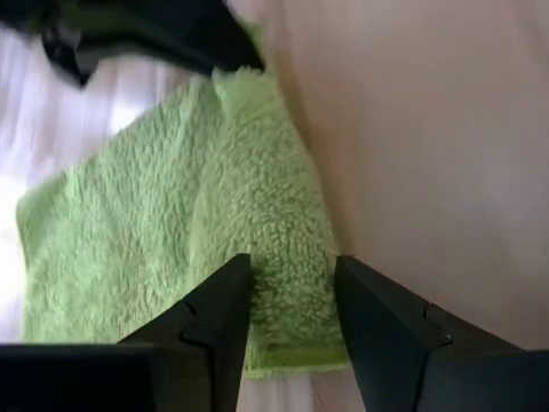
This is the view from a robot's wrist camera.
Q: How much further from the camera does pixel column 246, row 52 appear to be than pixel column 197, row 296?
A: 7.1 cm
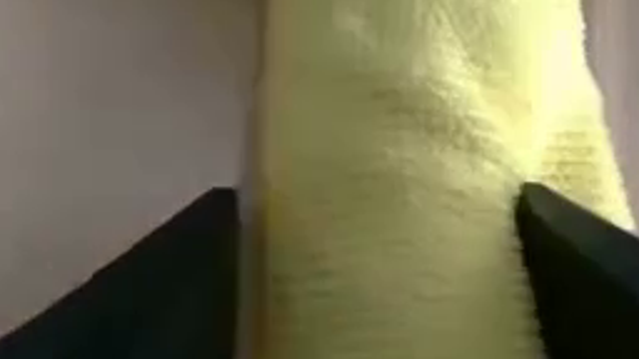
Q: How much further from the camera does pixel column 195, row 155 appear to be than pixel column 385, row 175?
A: 2.1 cm
